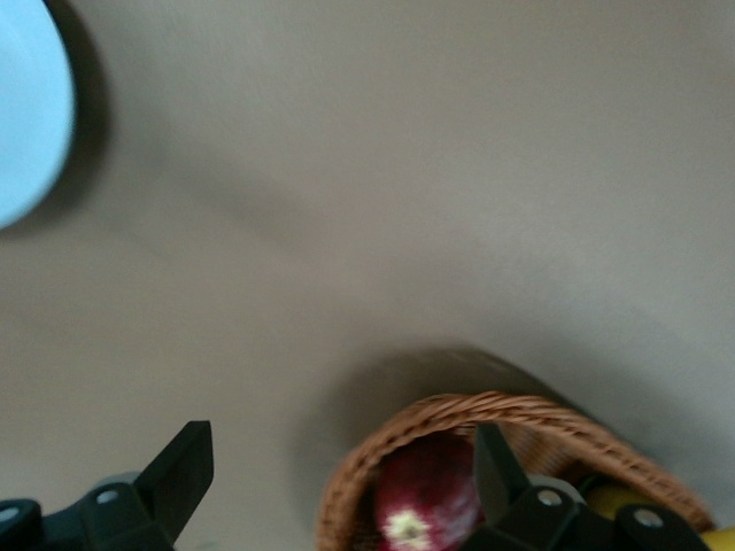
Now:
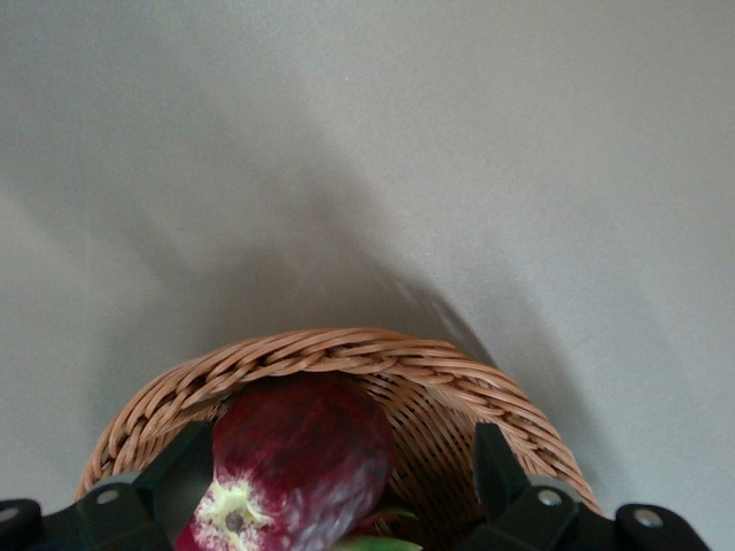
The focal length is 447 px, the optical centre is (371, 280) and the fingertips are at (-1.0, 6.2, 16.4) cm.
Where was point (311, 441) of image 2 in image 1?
[434, 477]
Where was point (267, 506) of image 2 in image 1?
[424, 520]
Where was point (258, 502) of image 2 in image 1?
[419, 519]
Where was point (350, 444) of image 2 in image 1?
[456, 471]
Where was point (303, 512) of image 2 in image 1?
[445, 517]
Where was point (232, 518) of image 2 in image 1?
[408, 532]
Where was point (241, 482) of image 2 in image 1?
[405, 512]
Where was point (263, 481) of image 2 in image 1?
[417, 507]
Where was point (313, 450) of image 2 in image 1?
[437, 482]
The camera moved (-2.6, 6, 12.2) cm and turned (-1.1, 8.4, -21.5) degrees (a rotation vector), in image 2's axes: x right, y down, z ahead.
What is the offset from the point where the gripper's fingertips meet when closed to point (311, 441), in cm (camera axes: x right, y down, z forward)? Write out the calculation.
Same point in image 1: (434, 477)
Lens distortion: small
Corrected for the turn = (434, 477) rotated by (1.1, -8.4, 21.5) degrees = (295, 465)
Shift in y = 465 − 441 = 24 px
Pixels from centre = 465 − 280 = 185 px
Depth = (focal length × move down − pixels from centre × move ahead) / shift = (447 × 6 − 185 × 12.2) / 24 = (2682 − 2257) / 24 = 425 / 24 = 17.7 cm
Right of the camera = (x − centre x) × depth / focal length = (311 − 371) × 17.7 / 447 = -2.4 cm
Down from the camera = (y − centre y) × depth / focal length = (441 − 280) × 17.7 / 447 = 6.4 cm
From the fingertips = (right, down, depth) − fingertips = (-2.4, 6.4, 17.7) − (-1.0, 6.2, 16.4) = (-1.4, 0.2, 1.3) cm
Between the fingers? maybe
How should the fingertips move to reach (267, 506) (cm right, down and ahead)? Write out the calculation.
Same point in image 1: (424, 520)
Lens distortion: small
Corrected for the turn = (424, 520) rotated by (1.1, -8.4, 21.5) degrees = (270, 502)
Shift in y = 502 − 506 = -4 px, too small to triangulate
Depth by eye ≈ 16.8 cm
Right of the camera = (x − centre x) × depth / focal length = (267 − 371) × 16.8 / 447 = -3.9 cm
Down from the camera = (y − centre y) × depth / focal length = (506 − 280) × 16.8 / 447 = 8.5 cm
From the fingertips = (right, down, depth) − fingertips = (-3.9, 8.5, 16.8) − (-1.0, 6.2, 16.4) = (-2.9, 2.3, 0.4) cm
Between the fingers? no
